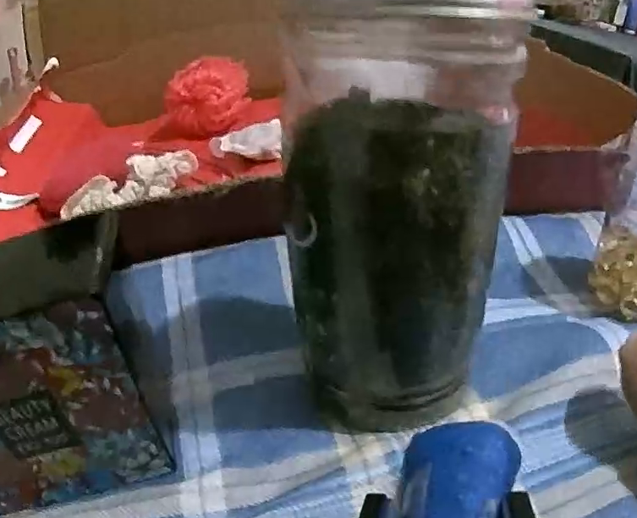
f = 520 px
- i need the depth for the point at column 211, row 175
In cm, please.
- 30.0cm
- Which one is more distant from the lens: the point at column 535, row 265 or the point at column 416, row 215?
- The point at column 535, row 265
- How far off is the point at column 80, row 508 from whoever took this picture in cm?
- 12.7cm
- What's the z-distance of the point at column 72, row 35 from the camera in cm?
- 37.3cm
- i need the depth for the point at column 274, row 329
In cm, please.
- 18.9cm
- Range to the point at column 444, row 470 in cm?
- 11.2cm
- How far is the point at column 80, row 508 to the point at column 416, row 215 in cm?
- 12.1cm
